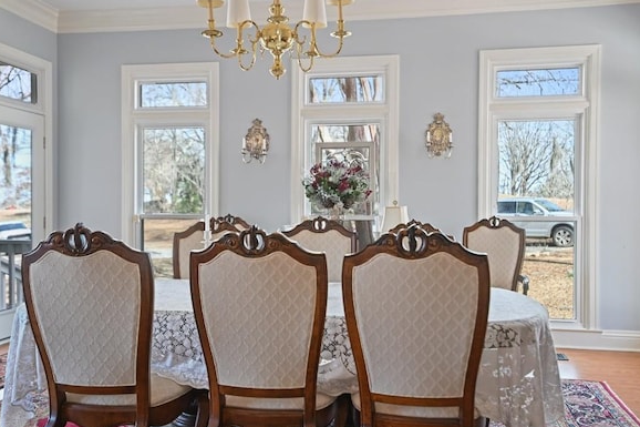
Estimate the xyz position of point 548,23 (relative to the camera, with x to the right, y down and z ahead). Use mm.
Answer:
(1867, -1546, 4321)

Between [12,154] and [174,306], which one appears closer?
[174,306]

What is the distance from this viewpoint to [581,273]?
4.32m

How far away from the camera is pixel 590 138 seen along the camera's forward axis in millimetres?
4241

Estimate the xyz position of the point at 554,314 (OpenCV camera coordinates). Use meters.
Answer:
(1.97, 0.85, 4.43)

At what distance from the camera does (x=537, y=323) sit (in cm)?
204

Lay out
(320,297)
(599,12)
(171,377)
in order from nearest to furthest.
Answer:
(320,297) < (171,377) < (599,12)

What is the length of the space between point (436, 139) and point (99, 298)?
10.6ft

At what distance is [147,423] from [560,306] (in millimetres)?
3623

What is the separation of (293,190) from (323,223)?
1243 mm

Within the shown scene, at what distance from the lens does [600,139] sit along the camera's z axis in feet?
13.9

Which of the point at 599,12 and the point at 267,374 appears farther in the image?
the point at 599,12

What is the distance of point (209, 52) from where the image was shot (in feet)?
15.8

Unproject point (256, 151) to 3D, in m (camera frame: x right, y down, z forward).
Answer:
(-0.56, -0.55, 4.69)

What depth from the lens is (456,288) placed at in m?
1.72

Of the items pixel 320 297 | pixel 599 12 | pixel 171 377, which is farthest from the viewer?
pixel 599 12

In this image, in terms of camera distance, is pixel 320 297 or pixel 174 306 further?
pixel 174 306

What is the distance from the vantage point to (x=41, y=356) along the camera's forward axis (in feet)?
6.59

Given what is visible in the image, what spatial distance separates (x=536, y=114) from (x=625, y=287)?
156 cm

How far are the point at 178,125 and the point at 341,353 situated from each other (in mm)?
3456

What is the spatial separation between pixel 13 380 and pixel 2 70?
315 cm

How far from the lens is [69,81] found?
5.04m

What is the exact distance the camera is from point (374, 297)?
1783 mm
